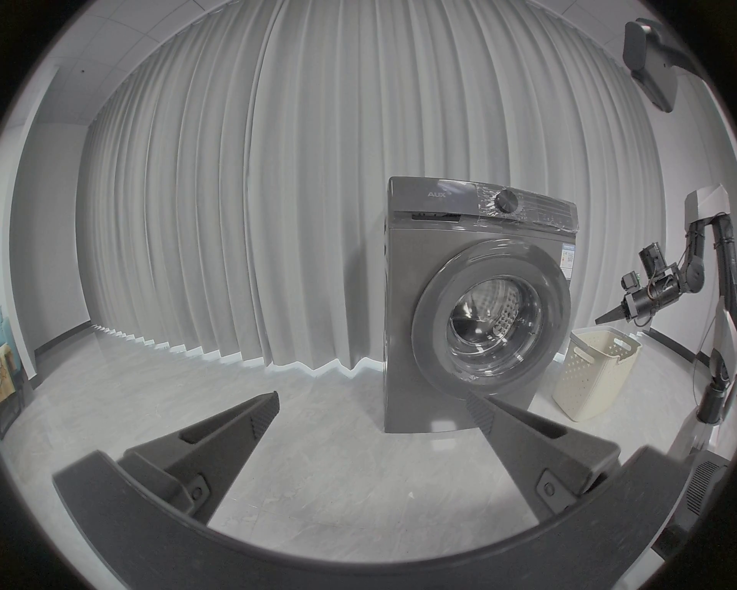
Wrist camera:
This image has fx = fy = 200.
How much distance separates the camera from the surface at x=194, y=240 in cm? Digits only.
90.7
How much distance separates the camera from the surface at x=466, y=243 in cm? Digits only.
45.0
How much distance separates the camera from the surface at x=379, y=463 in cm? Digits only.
54.0
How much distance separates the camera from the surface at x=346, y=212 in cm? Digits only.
82.1
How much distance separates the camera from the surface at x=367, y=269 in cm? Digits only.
94.5
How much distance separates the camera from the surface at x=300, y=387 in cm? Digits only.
91.7
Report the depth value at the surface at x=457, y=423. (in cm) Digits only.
61.8
